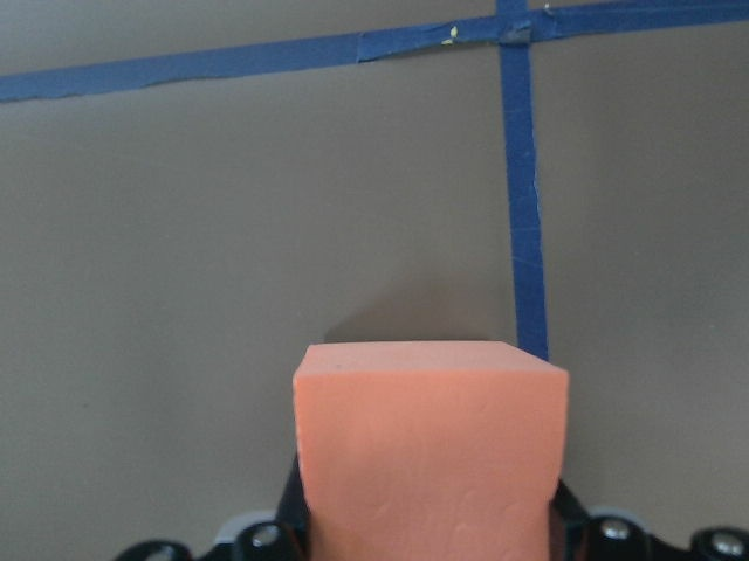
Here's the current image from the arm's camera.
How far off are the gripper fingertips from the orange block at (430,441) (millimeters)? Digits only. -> 47
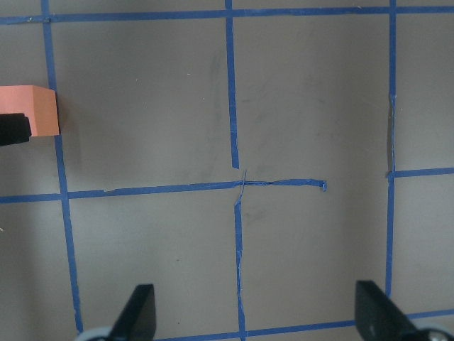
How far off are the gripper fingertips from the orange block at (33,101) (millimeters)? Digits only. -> 363
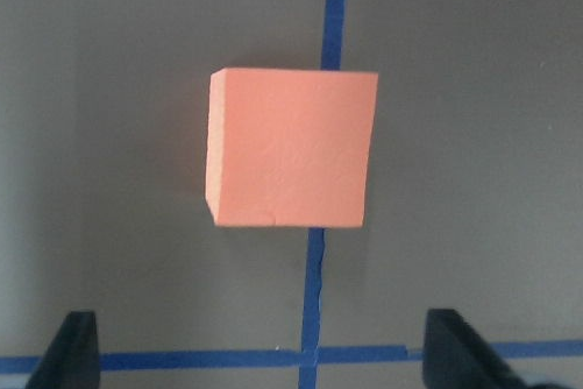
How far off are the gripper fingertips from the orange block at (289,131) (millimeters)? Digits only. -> 86
